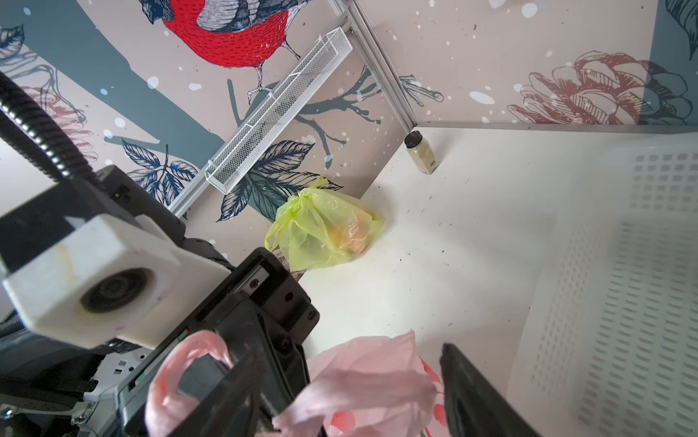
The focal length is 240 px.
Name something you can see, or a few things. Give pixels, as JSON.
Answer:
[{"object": "bag", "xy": [362, 375]}]

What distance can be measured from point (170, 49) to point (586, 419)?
0.875m

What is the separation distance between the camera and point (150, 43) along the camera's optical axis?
498 mm

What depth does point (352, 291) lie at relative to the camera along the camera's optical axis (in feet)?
1.936

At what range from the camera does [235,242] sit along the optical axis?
2.283 feet

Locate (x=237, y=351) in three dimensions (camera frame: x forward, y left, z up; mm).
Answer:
(124, 57, -64)

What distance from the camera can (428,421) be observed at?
11.9 cm

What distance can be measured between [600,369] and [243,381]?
0.409 m

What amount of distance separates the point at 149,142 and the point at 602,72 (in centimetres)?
89.1

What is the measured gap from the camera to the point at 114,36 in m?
0.471

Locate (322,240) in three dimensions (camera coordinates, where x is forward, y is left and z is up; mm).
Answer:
(611, 69, -56)

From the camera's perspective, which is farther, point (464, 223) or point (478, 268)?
point (464, 223)

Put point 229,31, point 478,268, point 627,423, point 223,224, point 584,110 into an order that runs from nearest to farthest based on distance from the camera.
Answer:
point 627,423 → point 478,268 → point 584,110 → point 229,31 → point 223,224

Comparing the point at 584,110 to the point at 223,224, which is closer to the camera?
the point at 584,110

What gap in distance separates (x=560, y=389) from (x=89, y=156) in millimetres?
874

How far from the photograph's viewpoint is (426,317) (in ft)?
1.473

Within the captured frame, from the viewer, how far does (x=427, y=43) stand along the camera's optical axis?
60.8 cm

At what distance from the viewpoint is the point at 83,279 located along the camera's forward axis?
7.2 centimetres
